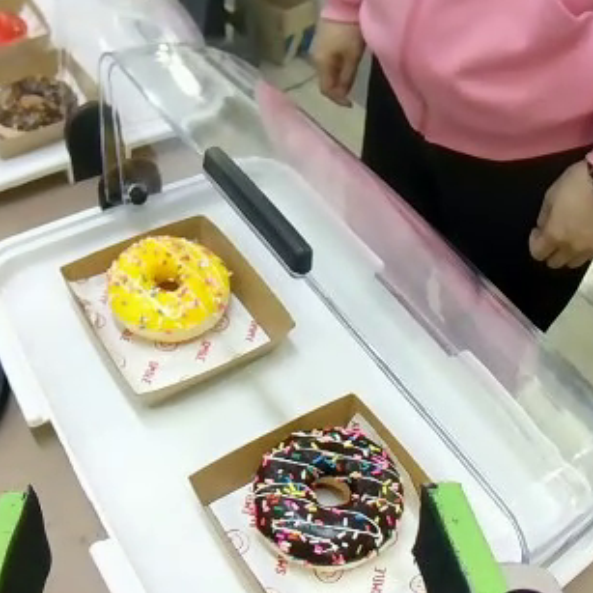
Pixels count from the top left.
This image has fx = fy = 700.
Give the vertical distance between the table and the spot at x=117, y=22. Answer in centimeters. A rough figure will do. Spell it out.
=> fifteen centimetres
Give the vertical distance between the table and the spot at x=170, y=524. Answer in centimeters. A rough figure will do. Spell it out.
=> zero centimetres
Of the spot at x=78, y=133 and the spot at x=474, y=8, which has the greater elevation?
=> the spot at x=474, y=8
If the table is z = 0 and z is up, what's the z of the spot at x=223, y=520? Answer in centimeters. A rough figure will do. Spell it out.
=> zero centimetres
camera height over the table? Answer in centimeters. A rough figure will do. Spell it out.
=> forty-two centimetres
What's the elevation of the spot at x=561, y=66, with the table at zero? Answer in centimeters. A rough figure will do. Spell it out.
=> thirteen centimetres
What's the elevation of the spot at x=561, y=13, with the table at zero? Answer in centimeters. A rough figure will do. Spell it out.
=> nineteen centimetres
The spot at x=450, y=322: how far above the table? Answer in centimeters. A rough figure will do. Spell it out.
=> fourteen centimetres
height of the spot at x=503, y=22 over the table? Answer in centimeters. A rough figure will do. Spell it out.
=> fifteen centimetres
